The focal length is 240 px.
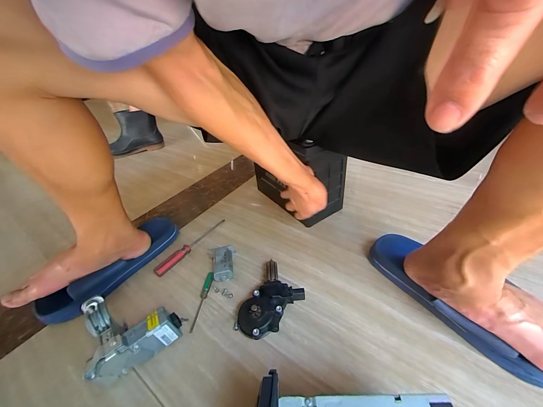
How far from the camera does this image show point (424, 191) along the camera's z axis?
25.08 inches

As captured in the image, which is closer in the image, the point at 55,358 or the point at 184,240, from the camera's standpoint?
the point at 55,358

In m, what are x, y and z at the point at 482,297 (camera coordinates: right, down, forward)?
(0.273, 0.122, 0.314)

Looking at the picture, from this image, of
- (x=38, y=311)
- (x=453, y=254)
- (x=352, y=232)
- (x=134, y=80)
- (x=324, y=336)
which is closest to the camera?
(x=134, y=80)

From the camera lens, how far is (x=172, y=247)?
22.23 inches

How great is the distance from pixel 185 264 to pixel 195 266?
0.085ft

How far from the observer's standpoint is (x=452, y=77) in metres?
0.094

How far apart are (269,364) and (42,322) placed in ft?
1.331

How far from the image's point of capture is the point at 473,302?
0.322 metres

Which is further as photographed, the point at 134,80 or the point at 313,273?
the point at 313,273

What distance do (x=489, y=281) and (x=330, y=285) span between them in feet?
0.736

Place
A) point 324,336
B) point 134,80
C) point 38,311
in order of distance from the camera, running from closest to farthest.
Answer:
1. point 134,80
2. point 324,336
3. point 38,311

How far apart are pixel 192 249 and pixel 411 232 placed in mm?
483

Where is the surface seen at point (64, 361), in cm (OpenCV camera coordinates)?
(-32.7, 24.9, 38.3)

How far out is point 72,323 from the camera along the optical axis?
0.428 meters

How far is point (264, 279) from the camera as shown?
466 mm

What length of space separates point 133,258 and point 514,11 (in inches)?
22.81

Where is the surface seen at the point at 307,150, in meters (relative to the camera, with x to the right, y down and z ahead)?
(0.069, -0.102, 0.471)

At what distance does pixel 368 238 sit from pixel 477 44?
496 millimetres

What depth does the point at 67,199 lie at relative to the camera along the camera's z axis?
1.166 feet

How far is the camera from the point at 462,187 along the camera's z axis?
61.7 cm

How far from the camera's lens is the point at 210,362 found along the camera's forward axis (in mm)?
357

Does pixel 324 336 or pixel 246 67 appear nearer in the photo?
pixel 246 67
